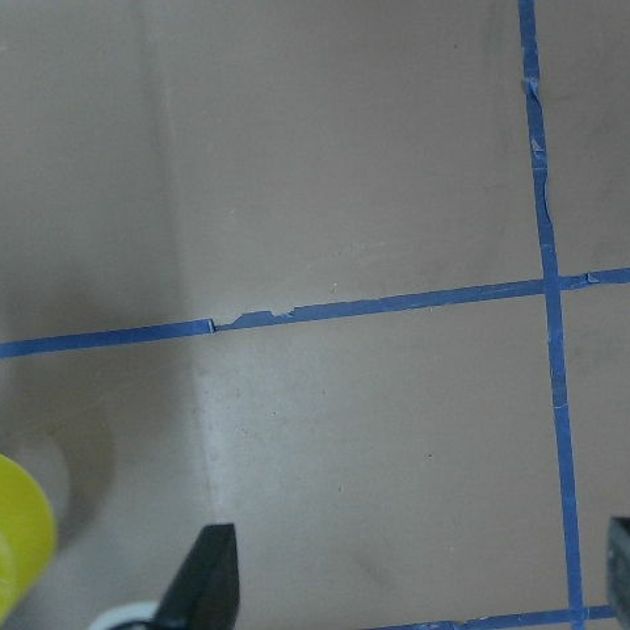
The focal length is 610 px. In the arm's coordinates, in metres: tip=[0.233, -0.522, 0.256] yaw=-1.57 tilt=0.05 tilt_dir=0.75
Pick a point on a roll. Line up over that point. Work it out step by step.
Roll: at (4, 537)
Spot straight below the gripper: (404, 378)
Offset right in the picture ≈ -0.224 m
Offset up in the picture ≈ -0.070 m
Picture right, in the arm's axes = (cos(yaw), sin(yaw)) = (cos(-1.57), sin(-1.57)) = (0.001, -1.000)
Picture up, in the arm's axes = (-sin(yaw), cos(yaw)) = (1.000, 0.001)
Move = offset right * picture right + offset up * picture up = -0.224 * (0.001, -1.000) + (-0.070) * (1.000, 0.001) = (-0.070, 0.224) m
New position = tip + move = (0.233, -0.522) + (-0.070, 0.224) = (0.163, -0.298) m
Length of the move = sqrt((-0.070)^2 + 0.224^2) = 0.235 m
Lined up before moving (within 0.02 m)? 0.235 >= 0.02, so no
